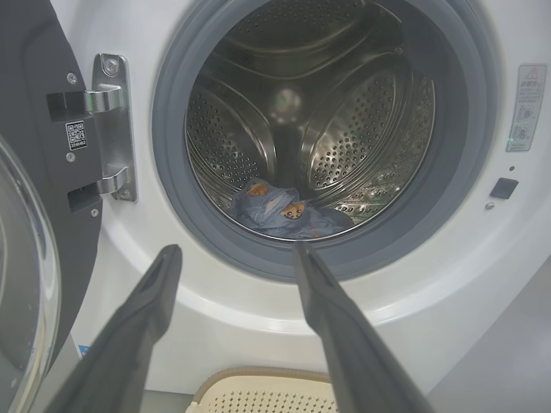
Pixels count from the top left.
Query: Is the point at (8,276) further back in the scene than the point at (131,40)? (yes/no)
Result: No.
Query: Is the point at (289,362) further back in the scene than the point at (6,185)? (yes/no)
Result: Yes.
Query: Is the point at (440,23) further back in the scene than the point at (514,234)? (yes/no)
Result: No.
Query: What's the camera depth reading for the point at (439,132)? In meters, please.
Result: 0.340
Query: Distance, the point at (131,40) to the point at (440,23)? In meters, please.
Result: 0.254
